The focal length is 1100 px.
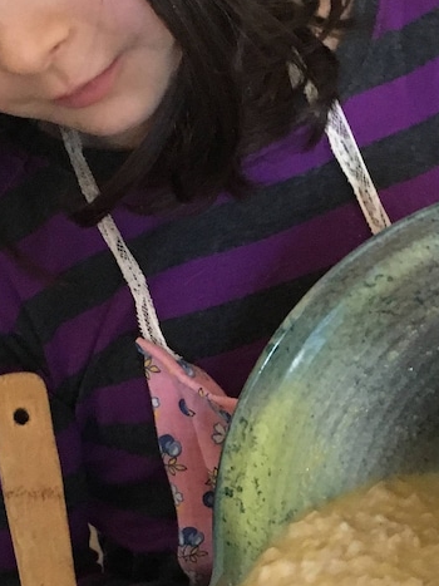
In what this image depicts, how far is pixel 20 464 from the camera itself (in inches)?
22.0

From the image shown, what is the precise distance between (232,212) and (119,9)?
18 cm

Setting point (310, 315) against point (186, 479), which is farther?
point (186, 479)

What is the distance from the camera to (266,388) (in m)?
0.57

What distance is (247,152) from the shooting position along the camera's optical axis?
693 millimetres

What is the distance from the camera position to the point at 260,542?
1.90ft

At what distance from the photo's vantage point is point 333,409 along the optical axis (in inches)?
23.8

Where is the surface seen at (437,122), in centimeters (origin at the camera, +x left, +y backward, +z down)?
(-14, -71, -11)

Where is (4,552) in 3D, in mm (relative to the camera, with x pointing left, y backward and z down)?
(145, -745, 175)

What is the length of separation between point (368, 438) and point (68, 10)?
285 mm

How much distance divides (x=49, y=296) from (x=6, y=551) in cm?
18

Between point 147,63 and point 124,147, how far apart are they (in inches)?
4.3

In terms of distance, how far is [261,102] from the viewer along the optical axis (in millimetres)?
664

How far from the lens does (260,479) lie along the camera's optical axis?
0.58 metres

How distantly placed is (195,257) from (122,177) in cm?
8

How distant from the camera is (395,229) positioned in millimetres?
534

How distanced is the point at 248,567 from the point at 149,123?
26 cm

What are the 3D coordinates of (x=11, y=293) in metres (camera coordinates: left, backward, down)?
(0.14, -0.72, 0.00)

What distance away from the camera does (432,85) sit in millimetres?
713

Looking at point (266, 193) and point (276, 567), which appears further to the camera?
point (266, 193)
